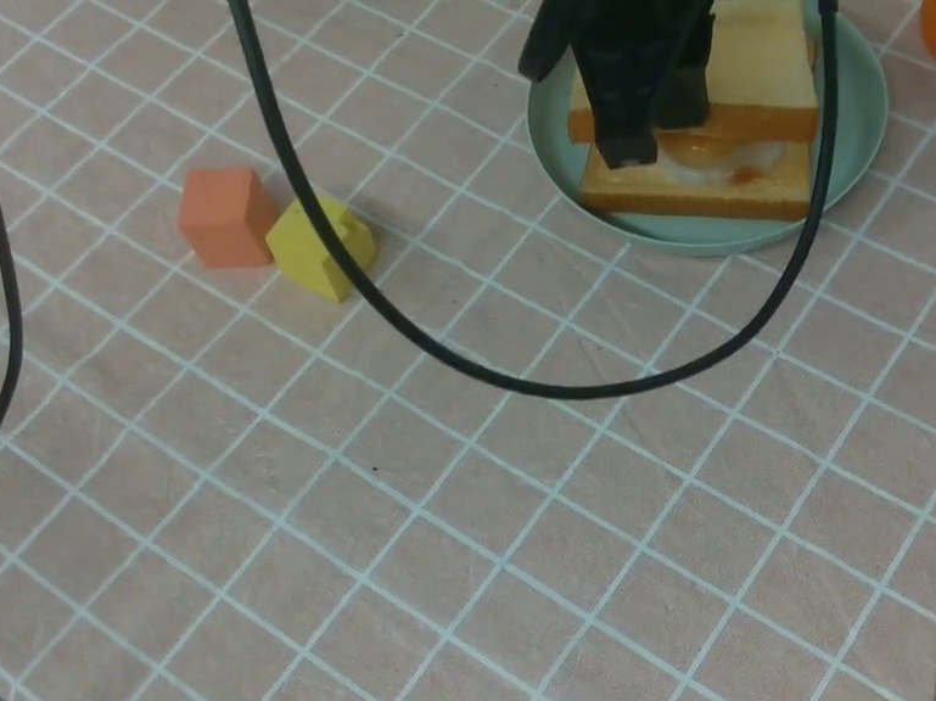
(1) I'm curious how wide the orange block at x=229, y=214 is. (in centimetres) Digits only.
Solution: 4.9
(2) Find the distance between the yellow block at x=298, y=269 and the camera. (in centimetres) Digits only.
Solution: 55.3
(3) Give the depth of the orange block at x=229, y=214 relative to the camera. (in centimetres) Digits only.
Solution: 54.7
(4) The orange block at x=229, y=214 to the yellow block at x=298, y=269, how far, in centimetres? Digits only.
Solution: 4.2
